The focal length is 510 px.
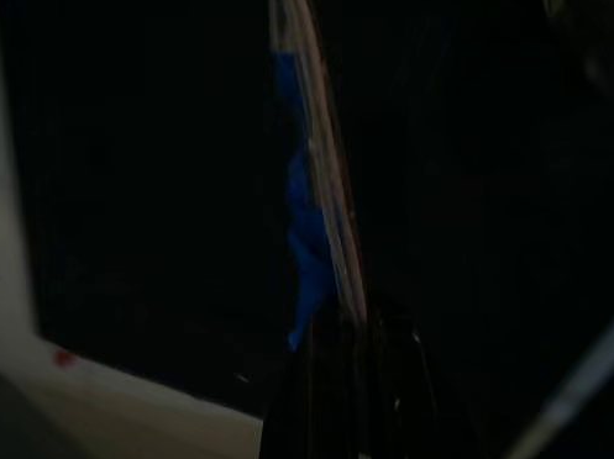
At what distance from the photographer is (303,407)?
76 millimetres

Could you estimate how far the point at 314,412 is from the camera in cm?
7.5

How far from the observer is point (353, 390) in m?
0.083

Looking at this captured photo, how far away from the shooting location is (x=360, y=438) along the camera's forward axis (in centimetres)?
7.8
